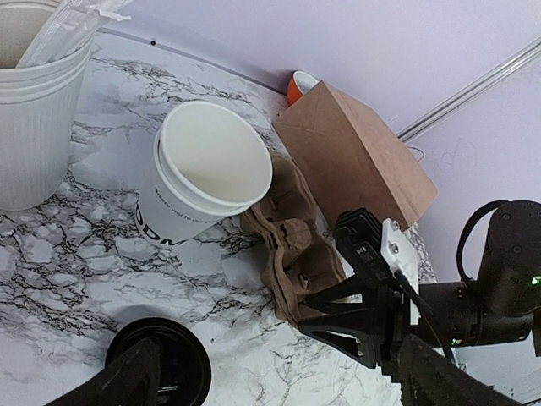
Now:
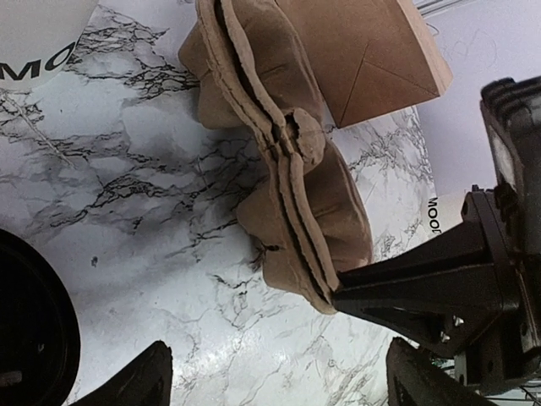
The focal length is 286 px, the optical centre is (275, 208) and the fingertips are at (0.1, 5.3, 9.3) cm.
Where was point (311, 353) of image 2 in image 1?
[334, 405]
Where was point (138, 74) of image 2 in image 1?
[226, 239]
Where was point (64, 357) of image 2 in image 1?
[201, 383]
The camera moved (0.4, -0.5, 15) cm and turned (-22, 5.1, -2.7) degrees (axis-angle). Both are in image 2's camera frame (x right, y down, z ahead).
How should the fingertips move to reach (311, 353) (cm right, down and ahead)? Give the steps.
In image 1: (334, 405)
Lens distortion: too large to triangulate
Depth by eye ~ 22.7 cm
Right of the camera ~ 3.1 cm
Down from the camera ~ 12.7 cm
From the fingertips = (right, down, depth) - fingertips = (3.1, 12.7, 22.7) - (0.1, 5.3, 9.3) = (3.0, 7.4, 13.4) cm
Is that point where the fingertips would close? no
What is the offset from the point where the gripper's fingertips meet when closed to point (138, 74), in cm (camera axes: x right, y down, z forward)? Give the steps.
In image 1: (226, 239)
Lens distortion: too large to triangulate
Depth by eye ~ 15.2 cm
Right of the camera ~ -8.7 cm
Down from the camera ~ -8.5 cm
From the fingertips = (right, down, depth) - fingertips = (-8.7, -8.5, 15.2) - (0.1, 5.3, 9.3) = (-8.8, -13.8, 5.9) cm
Is that point where the fingertips would close? no
